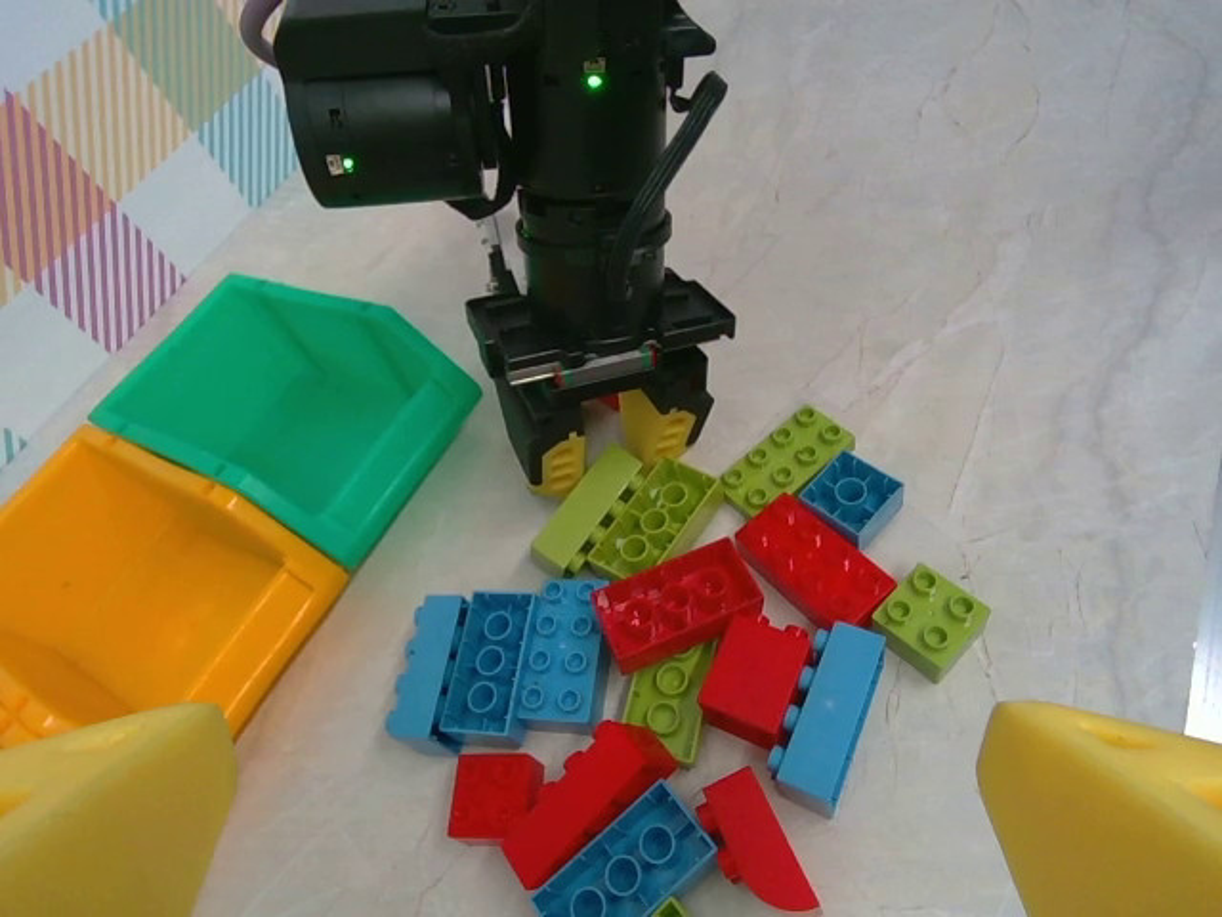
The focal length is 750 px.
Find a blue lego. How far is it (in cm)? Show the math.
Pixel: (808, 765)
Endpoints: (796, 800), (854, 626)
Apparent span = √((854 - 796)² + (800 - 626)²) = 183 px
Physical span ≈ 6.6 cm
Depth = focal length × physical span / apparent span = 750 × 6.6 / 183 = 27.0 cm
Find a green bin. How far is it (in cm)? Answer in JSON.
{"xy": [302, 400], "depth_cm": 49.2}
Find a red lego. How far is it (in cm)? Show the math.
Pixel: (680, 602)
Endpoints: (604, 635), (749, 575)
Apparent span = √((749 - 604)² + (635 - 575)²) = 157 px
Physical span ≈ 6.4 cm
Depth = focal length × physical span / apparent span = 750 × 6.4 / 157 = 30.6 cm
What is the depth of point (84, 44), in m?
0.530
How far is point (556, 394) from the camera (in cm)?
30.2
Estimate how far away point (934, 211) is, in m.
0.438
